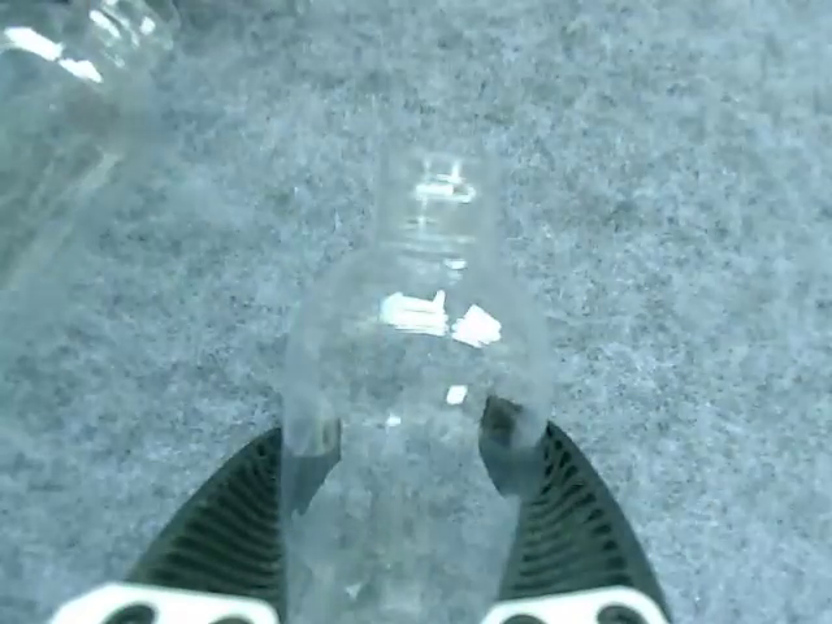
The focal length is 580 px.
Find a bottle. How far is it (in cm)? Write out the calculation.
Position in the image: (417, 390)
Edges: (287, 383), (549, 396)
Size in pixels = sqrt((549 - 287)^2 + (396 - 383)^2) = 262 px
Actual size: about 6.3 cm
Depth = focal length * actual size / size in pixels = 580 * 6.3 / 262 = 13.9 cm
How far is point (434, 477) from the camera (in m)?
0.137
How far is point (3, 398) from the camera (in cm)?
13.0
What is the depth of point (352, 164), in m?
0.148
